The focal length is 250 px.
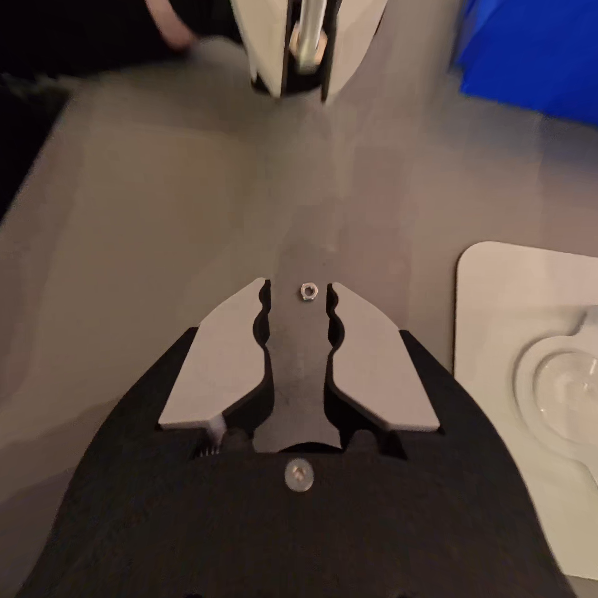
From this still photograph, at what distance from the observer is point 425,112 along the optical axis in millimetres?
241

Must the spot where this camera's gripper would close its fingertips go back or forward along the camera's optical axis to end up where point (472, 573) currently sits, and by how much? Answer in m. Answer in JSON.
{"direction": "back", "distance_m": 0.106}

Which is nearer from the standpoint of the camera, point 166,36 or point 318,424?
point 318,424

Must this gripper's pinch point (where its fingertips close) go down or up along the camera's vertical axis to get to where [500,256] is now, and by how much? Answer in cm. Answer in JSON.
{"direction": "up", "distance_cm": 2.8}

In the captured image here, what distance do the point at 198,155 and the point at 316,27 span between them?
0.575 feet

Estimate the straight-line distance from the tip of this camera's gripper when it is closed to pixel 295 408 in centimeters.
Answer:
9.6

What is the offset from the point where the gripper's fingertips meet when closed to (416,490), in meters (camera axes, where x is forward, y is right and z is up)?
(-0.097, 0.022, -0.044)

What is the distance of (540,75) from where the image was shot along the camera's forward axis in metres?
0.213

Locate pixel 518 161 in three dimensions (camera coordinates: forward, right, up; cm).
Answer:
(23.1, 20.3, 12.7)

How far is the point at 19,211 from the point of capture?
209 millimetres

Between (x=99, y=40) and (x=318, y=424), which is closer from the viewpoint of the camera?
(x=318, y=424)

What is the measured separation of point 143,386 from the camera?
7.2 centimetres

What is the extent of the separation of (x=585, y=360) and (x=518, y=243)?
100 millimetres

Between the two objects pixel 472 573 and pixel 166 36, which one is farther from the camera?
pixel 166 36

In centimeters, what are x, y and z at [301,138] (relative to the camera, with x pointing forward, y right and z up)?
(23.2, 0.2, 14.9)

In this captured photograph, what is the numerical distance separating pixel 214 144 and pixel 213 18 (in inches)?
3.35

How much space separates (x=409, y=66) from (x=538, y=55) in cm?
10.4

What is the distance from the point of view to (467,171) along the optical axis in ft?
0.749

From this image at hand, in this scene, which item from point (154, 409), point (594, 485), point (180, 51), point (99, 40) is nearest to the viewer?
point (154, 409)

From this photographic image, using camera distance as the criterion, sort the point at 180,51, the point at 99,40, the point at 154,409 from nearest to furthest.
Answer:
the point at 154,409 < the point at 99,40 < the point at 180,51

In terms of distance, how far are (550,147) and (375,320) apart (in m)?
0.289

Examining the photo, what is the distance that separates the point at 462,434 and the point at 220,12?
298 mm

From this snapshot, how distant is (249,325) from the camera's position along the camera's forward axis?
0.312 ft

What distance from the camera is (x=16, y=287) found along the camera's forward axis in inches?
7.72

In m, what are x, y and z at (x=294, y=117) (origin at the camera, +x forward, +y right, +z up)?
(0.236, -0.004, 0.171)

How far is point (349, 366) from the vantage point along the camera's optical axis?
79 millimetres

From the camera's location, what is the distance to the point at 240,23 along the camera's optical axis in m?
0.096
